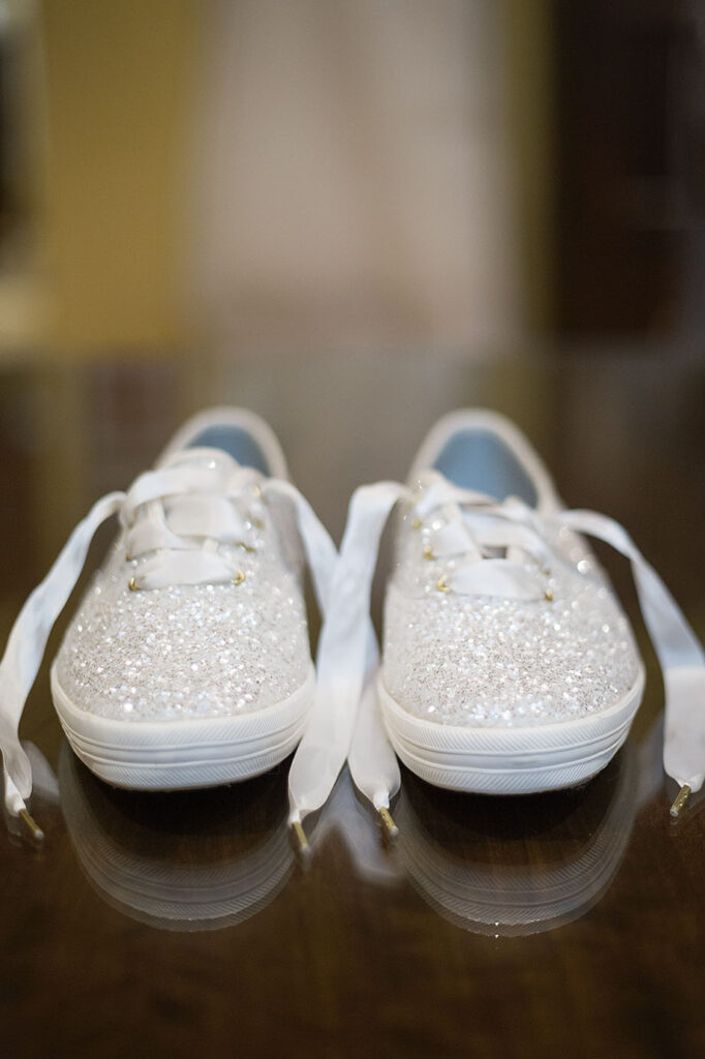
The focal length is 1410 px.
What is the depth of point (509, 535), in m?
0.594
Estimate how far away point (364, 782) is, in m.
0.508
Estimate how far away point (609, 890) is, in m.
0.451
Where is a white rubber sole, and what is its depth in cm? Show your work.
Position in the image: (511, 748)
Edges: (396, 750), (622, 742)
Size in the image = sqrt((622 - 396)^2 + (750 - 742)^2) = 226 px
Physical size: about 7.8 cm
Depth = focal length * physical size / size in the image = 1410 * 7.8 / 226 = 48.7 cm
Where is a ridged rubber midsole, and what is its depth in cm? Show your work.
Position in the image: (184, 742)
Edges: (72, 748), (301, 735)
Size in the image = sqrt((301 - 72)^2 + (748 - 735)^2) = 229 px
Physical size: about 7.9 cm
Depth = focal length * physical size / size in the image = 1410 * 7.9 / 229 = 48.6 cm
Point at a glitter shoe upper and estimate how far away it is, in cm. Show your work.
Position in the image: (503, 642)
Edges: (386, 629), (637, 655)
Size in the image = sqrt((637 - 386)^2 + (655 - 629)^2) = 252 px
Physical size: about 9.6 cm
Depth = focal length * physical size / size in the image = 1410 * 9.6 / 252 = 53.7 cm
